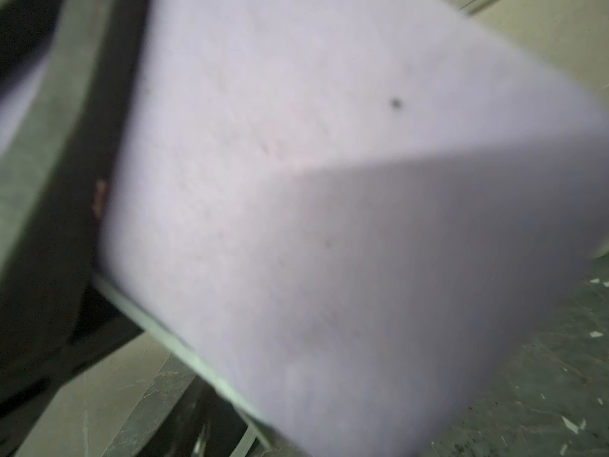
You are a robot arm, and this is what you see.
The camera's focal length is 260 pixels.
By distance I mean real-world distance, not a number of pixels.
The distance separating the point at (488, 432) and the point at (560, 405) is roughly two inches.
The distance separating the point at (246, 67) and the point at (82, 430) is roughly twenty-seven inches.
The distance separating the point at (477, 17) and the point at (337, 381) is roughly eighteen inches.
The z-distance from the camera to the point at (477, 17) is fourteen inches.
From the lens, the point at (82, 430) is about seventeen inches away.
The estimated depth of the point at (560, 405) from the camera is eight inches.
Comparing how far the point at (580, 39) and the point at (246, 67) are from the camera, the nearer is the point at (246, 67).
